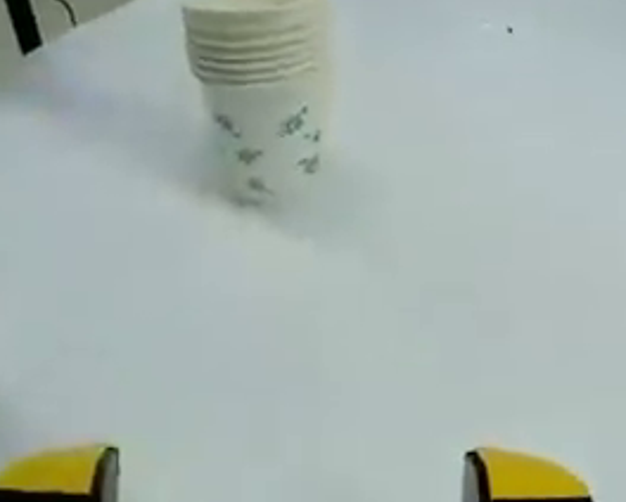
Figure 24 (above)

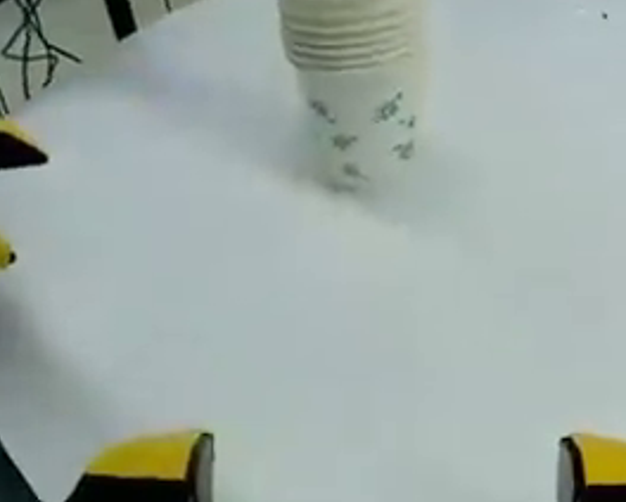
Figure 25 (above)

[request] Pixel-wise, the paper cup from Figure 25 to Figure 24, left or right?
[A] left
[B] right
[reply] [A] left
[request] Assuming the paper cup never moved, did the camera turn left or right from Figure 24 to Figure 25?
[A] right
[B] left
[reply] [B] left
